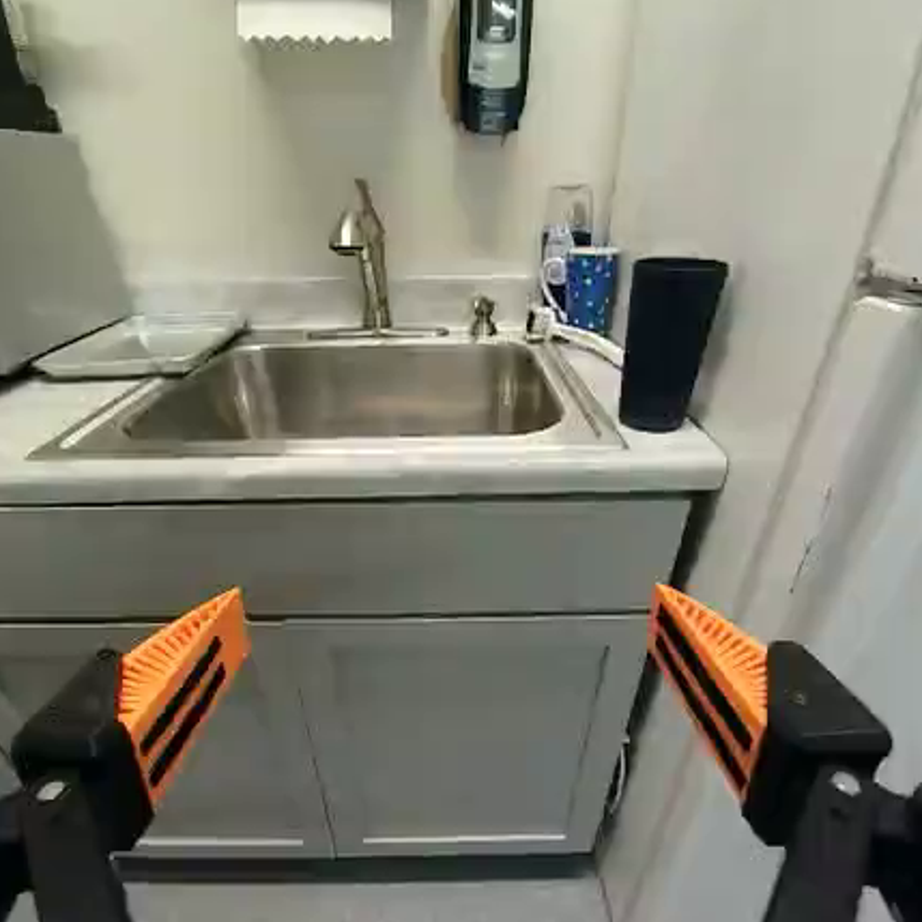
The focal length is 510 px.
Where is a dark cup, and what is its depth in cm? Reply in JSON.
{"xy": [673, 297], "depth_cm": 48.3}
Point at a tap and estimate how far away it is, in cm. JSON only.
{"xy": [359, 237], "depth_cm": 67.5}
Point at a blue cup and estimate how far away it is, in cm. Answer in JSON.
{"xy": [592, 269], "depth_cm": 80.3}
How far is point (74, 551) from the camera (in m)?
0.545
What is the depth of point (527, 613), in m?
0.610
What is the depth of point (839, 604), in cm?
40.4
